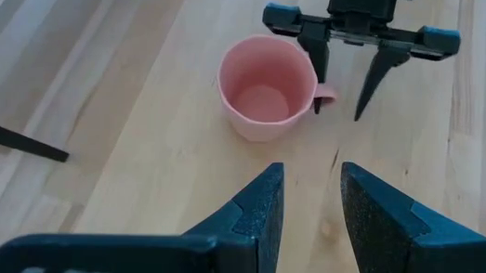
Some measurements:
Counting only the direction the gripper points, the pink mug is ahead of the jaw tips by 249 mm.
In this image, the pink mug sits on the gripper's left.
